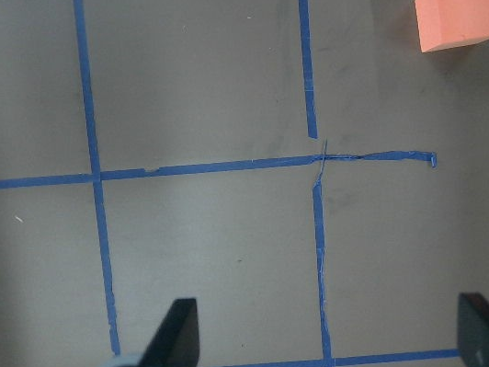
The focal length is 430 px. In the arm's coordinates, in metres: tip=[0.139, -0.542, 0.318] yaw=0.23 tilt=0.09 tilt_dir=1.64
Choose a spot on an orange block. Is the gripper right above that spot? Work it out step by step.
Orange block: at (458, 7)
Going straight down, the gripper lands at: (303, 198)
Gap right in the image: about 0.152 m
Gap up in the image: about 0.187 m
Image right, in the arm's axes = (cos(yaw), sin(yaw)) = (cos(0.23), sin(0.23)) = (0.974, 0.228)
Image up, in the arm's axes = (-sin(yaw), cos(yaw)) = (-0.228, 0.974)
Move = gap right * image right + gap up * image up = 0.152 * (0.974, 0.228) + 0.187 * (-0.228, 0.974) = (0.105, 0.217) m
Target = tip + move = (0.139, -0.542) + (0.105, 0.217) = (0.244, -0.325) m
Length of the move = sqrt(0.105^2 + 0.217^2) = 0.241 m
Lined up (within 0.02 m)? 0.241 >= 0.02, so no
